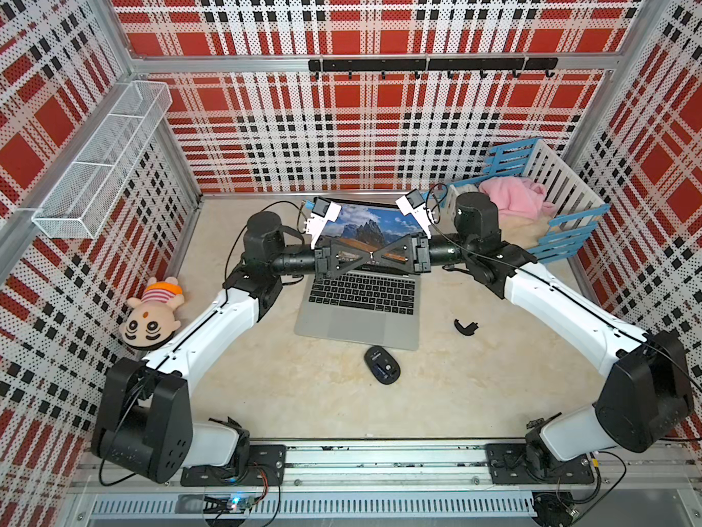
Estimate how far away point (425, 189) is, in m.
1.284
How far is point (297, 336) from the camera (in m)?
0.936
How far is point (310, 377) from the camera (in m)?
0.865
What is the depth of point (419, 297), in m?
0.993
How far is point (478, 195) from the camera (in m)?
0.637
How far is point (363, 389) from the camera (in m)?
0.855
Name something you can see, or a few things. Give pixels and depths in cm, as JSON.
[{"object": "black wireless mouse", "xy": [386, 369], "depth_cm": 84.6}, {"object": "black mouse battery cover", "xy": [469, 330], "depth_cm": 93.7}, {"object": "pink cloth", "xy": [521, 198], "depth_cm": 102.1}, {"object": "cream fluffy cloth", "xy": [522, 231], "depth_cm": 103.1}, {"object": "orange plush doll toy", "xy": [151, 321], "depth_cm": 86.7}, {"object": "silver open laptop", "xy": [381, 307], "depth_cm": 97.0}]
